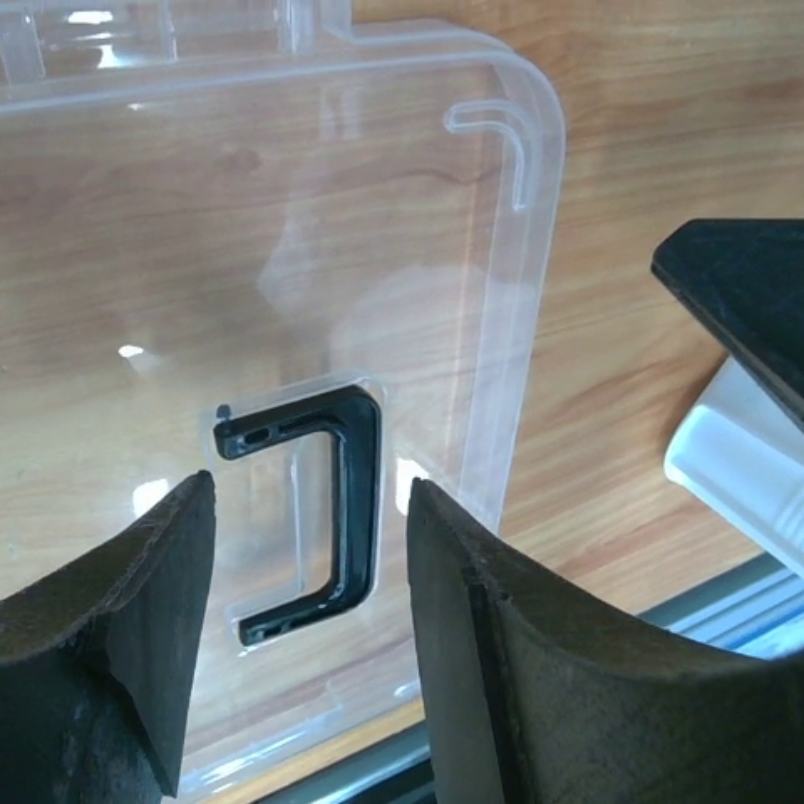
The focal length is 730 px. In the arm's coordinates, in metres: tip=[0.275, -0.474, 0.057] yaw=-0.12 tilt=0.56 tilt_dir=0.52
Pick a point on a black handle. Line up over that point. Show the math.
Black handle: pixel (339, 411)
Spot straight below the gripper: (249, 417)
Offset right in the picture ≈ 0.022 m
Offset up in the picture ≈ -0.001 m
Picture right, in the arm's axes = (cos(yaw), sin(yaw)) = (cos(-0.12), sin(-0.12)) = (0.993, -0.120)
Picture up, in the arm's axes = (-sin(yaw), cos(yaw)) = (0.120, 0.993)
Move = offset right * picture right + offset up * picture up = 0.022 * (0.993, -0.120) + (-0.001) * (0.120, 0.993) = (0.022, -0.004) m
Target = tip + move = (0.275, -0.474) + (0.022, -0.004) = (0.297, -0.478) m
Distance to move = sqrt(0.022^2 + (-0.004)^2) = 0.022 m
Lined up already (within 0.02 m)? 0.022 >= 0.02, so no
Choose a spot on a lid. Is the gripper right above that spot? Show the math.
Lid: pixel (106, 260)
Spot straight below the gripper: (249, 417)
Offset right in the picture ≈ -0.026 m
Offset up in the picture ≈ 0.040 m
Picture right, in the arm's axes = (cos(yaw), sin(yaw)) = (cos(-0.12), sin(-0.12)) = (0.993, -0.120)
Picture up, in the arm's axes = (-sin(yaw), cos(yaw)) = (0.120, 0.993)
Move = offset right * picture right + offset up * picture up = -0.026 * (0.993, -0.120) + 0.040 * (0.120, 0.993) = (-0.021, 0.043) m
Target = tip + move = (0.275, -0.474) + (-0.021, 0.043) = (0.254, -0.431) m
Distance to move = sqrt((-0.021)^2 + 0.043^2) = 0.048 m
Lined up (within 0.02 m)? 0.048 >= 0.02, so no
